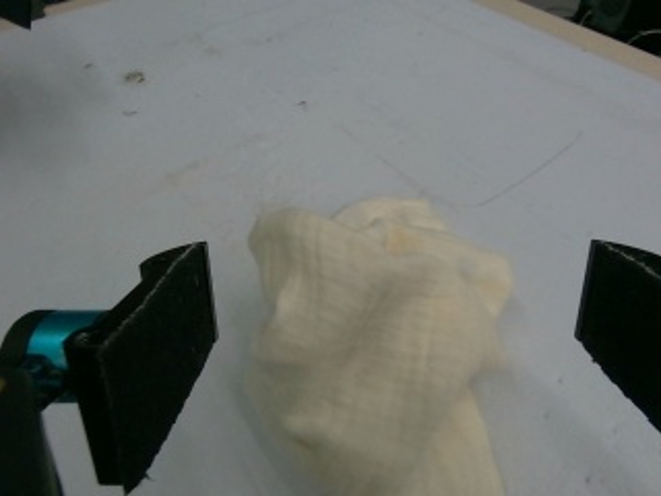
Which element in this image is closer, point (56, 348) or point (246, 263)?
point (56, 348)

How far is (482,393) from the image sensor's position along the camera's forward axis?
201 mm

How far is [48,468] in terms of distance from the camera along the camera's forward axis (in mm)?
48

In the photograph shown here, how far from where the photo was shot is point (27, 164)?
32.5 centimetres

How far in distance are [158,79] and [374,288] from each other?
323mm

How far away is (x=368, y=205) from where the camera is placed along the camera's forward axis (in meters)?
0.254

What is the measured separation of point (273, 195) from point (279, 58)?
17.6 cm

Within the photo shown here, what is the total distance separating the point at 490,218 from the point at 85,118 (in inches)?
12.34

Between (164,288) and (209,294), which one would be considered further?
(209,294)

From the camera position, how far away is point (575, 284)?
0.235 meters

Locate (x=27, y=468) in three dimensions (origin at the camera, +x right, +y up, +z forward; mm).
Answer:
(-31, -23, 47)

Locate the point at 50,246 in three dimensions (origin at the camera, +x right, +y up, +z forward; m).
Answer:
(-0.167, 0.001, 0.273)

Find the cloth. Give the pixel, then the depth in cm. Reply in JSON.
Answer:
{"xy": [376, 342], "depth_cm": 16.1}

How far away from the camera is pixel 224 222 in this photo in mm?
278

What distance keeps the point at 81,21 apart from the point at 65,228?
30.7 centimetres

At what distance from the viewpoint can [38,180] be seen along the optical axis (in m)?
0.313

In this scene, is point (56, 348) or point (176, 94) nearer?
point (56, 348)

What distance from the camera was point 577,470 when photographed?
0.178m
